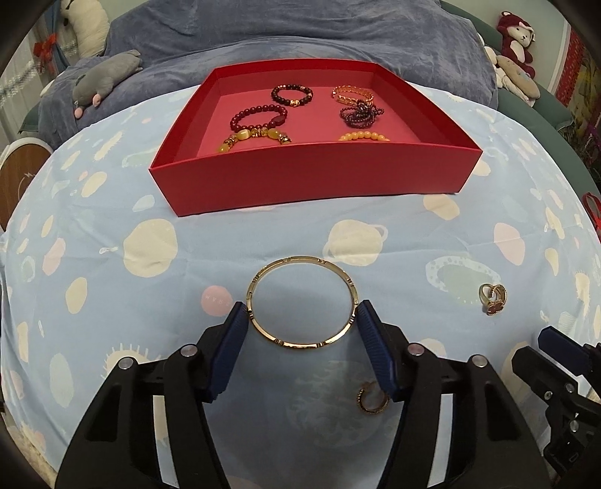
[INFO] extra depth of point (326, 247) over point (370, 413) (cm): 5
[INFO] real distance point (243, 148) to point (370, 413) (cm): 23
[INFO] point (243, 148) behind point (388, 431) (depth) (cm): 12
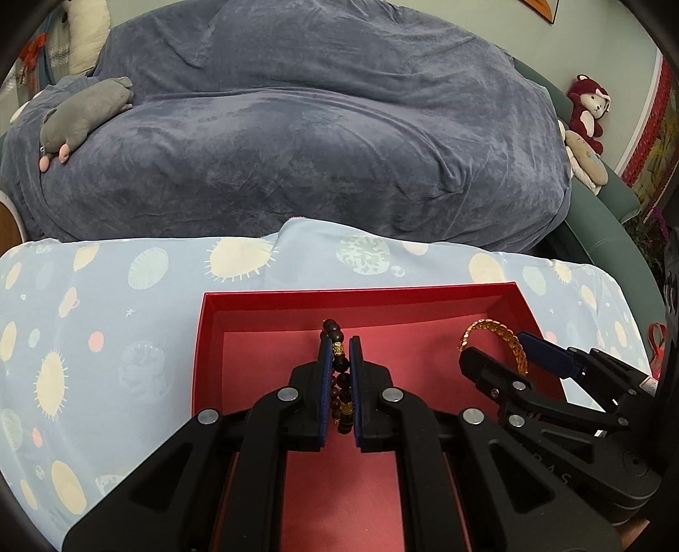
[INFO] extra depth of point (176, 167) over point (477, 302) (cm): 30
[INFO] real distance point (176, 167) to point (347, 81) (cm): 64
[INFO] point (312, 247) behind point (194, 426) (depth) (cm): 18
